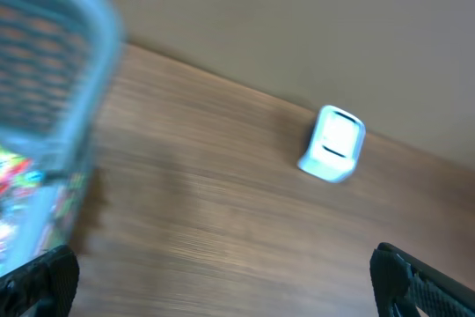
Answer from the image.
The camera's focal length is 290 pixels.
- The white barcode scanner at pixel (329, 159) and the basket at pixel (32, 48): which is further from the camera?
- The white barcode scanner
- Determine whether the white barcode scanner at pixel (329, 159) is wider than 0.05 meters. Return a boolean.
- True
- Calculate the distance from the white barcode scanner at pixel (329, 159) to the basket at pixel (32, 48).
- 48.1 centimeters
